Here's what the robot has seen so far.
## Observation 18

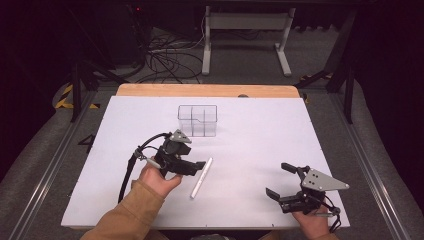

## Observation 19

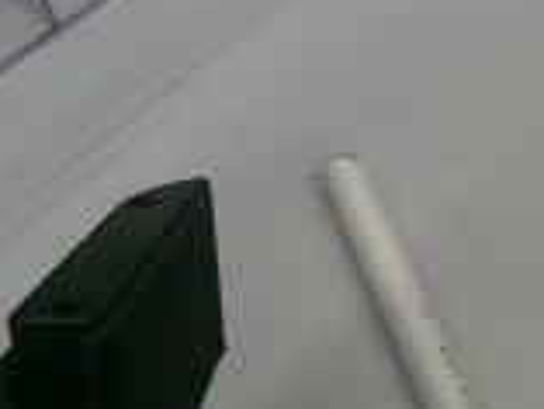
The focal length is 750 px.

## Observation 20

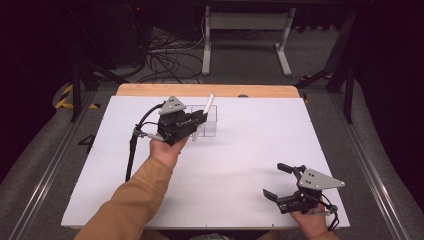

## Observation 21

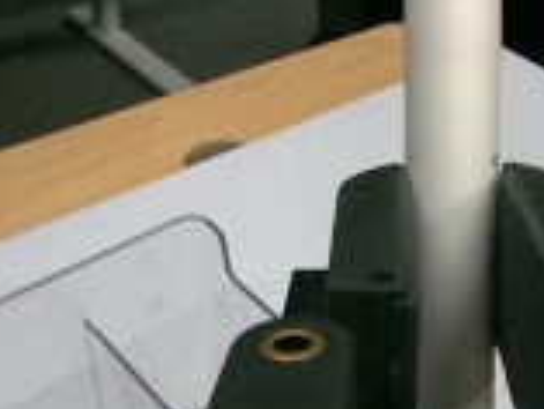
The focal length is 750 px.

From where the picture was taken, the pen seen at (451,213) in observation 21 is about 0.103 meters away.
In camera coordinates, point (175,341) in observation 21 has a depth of 0.268 meters.
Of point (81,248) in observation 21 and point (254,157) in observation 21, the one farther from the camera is point (254,157) in observation 21.
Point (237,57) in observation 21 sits 1.888 meters from the camera.
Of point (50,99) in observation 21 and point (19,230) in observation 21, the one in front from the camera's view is point (19,230) in observation 21.
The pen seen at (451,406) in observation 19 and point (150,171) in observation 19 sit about 0.108 meters from each other.
